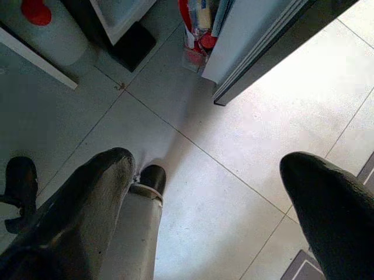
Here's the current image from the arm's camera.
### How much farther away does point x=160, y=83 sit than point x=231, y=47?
~10.9 in

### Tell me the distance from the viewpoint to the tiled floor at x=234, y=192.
~26.2 in

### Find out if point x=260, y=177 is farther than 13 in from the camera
Yep

